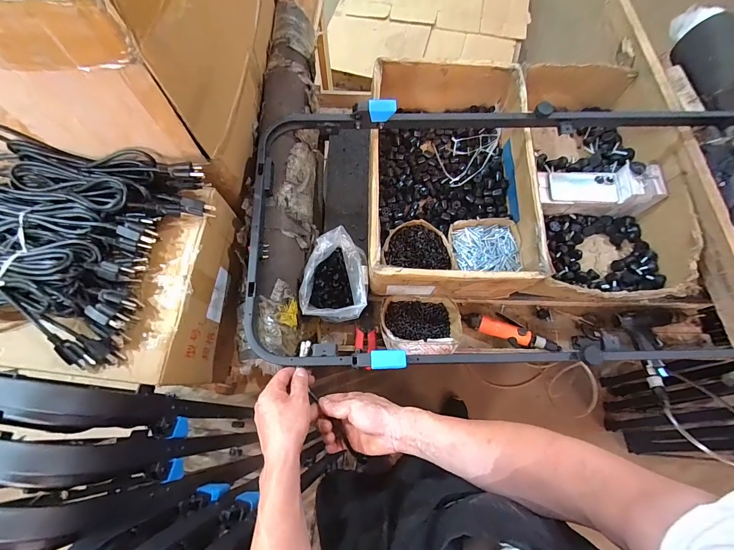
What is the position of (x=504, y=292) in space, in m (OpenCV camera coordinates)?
(0.316, 0.040, 0.776)

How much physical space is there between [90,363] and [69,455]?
0.433 ft

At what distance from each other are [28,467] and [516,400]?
1.48 metres

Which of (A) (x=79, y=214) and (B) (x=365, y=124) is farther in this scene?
(B) (x=365, y=124)

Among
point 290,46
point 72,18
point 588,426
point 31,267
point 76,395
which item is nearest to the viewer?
point 72,18

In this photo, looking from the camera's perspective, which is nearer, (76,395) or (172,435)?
(76,395)

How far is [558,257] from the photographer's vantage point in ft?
2.73

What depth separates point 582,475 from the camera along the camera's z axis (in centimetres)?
35.3

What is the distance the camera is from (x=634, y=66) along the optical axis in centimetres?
88.4

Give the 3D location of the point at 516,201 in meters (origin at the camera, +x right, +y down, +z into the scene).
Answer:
(0.358, -0.176, 0.811)

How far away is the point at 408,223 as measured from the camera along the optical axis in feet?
2.59

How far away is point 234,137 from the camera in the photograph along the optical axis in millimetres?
644

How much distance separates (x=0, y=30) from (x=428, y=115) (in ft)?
2.54

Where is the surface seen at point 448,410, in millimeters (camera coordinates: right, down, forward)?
(330, 549, 1368)

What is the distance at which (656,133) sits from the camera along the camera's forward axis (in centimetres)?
85.0

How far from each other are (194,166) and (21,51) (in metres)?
0.22

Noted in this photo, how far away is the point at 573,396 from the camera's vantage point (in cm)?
126.7

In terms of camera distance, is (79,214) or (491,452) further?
(79,214)

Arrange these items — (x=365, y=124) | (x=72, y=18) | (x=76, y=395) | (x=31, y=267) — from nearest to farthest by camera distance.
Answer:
(x=72, y=18) → (x=76, y=395) → (x=31, y=267) → (x=365, y=124)

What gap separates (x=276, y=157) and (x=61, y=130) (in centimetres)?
32.8

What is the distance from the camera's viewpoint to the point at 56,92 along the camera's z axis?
1.448 feet

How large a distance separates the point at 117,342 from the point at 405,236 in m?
0.57

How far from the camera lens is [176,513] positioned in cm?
48.5
